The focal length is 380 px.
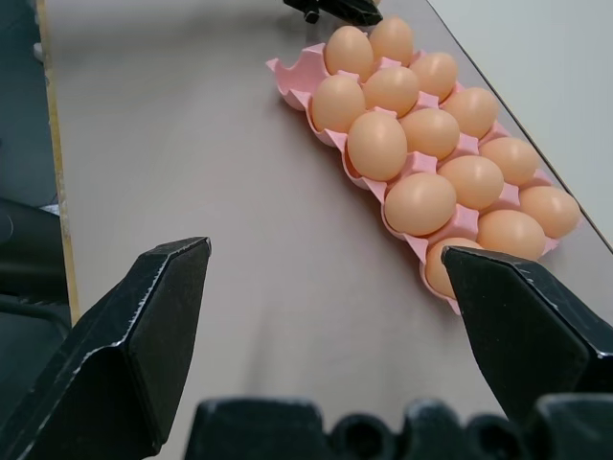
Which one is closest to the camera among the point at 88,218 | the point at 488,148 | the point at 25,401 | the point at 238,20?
the point at 25,401

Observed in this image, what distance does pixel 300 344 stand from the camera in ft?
0.71

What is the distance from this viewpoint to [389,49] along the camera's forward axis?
0.31 metres

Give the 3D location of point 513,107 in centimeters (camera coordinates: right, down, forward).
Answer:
(20.0, -11.4, 35.7)

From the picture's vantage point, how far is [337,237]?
10.16 inches

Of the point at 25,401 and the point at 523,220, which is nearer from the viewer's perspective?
the point at 25,401

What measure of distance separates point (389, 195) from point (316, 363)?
0.11 meters

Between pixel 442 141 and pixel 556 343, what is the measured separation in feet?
0.72

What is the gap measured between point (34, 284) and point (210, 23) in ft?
1.08

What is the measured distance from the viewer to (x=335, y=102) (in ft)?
0.85

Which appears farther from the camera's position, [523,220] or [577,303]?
[523,220]

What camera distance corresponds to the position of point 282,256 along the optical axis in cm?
24.2

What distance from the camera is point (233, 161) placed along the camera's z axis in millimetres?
273

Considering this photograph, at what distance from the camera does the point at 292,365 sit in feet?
0.69

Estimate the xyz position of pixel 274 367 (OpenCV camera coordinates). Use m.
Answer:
(-0.015, 0.076, 0.208)

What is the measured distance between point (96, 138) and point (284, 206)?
14.1cm

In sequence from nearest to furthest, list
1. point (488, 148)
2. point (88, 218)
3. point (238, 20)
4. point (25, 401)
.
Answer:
point (25, 401) < point (88, 218) < point (488, 148) < point (238, 20)

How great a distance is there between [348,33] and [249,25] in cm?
10.4

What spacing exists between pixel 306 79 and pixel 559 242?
23.4 cm

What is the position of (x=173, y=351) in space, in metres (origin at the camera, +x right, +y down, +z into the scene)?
(-0.025, 0.024, 0.073)

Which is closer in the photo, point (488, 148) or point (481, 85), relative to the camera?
point (488, 148)

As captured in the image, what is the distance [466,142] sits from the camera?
0.27 meters

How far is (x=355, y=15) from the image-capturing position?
0.35 metres
